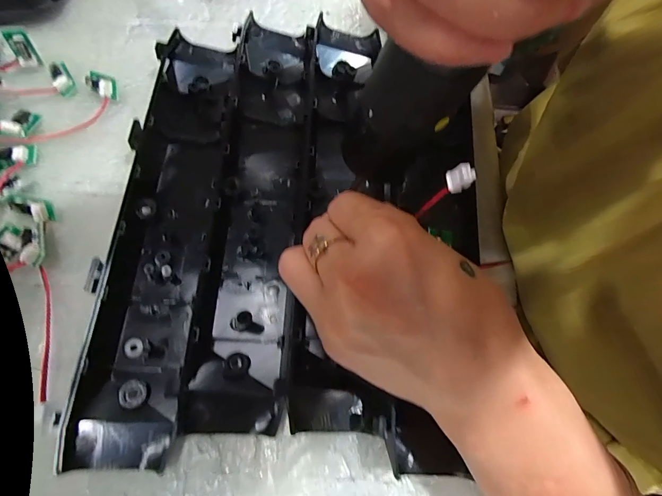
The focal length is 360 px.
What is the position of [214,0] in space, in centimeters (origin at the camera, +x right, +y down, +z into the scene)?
(-9.8, -20.8, 30.1)

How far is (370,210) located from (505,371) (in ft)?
0.258

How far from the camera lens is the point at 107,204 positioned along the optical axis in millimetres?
235

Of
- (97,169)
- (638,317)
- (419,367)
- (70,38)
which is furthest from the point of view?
(70,38)

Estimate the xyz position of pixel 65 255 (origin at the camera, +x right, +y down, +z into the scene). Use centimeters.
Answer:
(-16.4, 0.4, 22.2)

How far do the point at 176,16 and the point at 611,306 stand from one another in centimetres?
36.4

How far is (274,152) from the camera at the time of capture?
0.244 m

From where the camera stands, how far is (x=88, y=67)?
0.275 meters

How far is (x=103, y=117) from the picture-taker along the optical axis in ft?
0.843

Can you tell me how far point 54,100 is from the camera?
0.857 ft

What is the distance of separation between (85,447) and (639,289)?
263 mm

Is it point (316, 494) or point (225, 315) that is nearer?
point (316, 494)

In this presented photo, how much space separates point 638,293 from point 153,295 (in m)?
0.245

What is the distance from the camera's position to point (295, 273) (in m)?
0.158

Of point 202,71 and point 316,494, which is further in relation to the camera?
point 202,71

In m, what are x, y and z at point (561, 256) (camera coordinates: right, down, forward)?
(0.116, 0.004, 0.180)

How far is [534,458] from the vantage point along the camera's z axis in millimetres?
129

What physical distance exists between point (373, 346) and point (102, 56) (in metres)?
0.305

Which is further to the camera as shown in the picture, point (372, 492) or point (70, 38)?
point (70, 38)

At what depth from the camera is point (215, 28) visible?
0.292m

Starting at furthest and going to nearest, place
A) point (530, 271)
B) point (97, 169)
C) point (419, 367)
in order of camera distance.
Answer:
1. point (97, 169)
2. point (530, 271)
3. point (419, 367)

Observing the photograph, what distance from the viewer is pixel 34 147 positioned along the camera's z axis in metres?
0.244

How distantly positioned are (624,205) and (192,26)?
0.319 m
